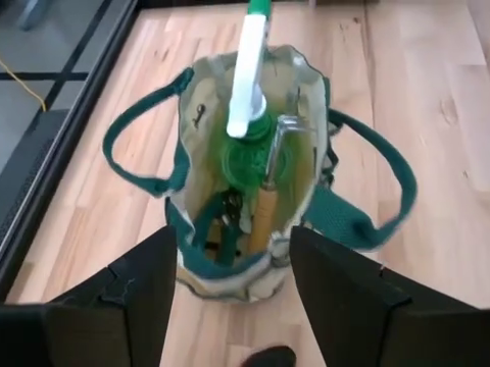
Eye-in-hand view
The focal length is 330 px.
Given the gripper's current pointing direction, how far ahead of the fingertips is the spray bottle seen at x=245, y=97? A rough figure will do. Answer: 127 millimetres.
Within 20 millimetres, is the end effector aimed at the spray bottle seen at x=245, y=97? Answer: No.
